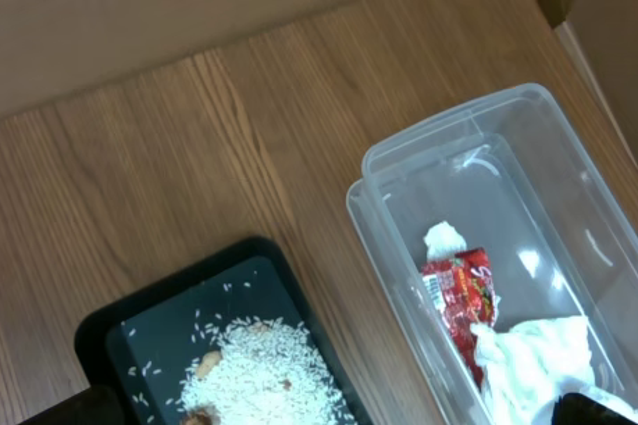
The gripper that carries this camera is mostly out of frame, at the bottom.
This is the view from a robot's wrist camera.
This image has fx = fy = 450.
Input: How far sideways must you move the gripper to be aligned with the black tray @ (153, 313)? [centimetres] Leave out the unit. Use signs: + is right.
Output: -16.7
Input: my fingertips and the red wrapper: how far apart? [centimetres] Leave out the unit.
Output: 33.1
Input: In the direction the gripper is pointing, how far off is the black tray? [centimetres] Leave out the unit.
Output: 26.8
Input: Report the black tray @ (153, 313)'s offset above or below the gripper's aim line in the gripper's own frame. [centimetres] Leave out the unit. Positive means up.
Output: -15.6
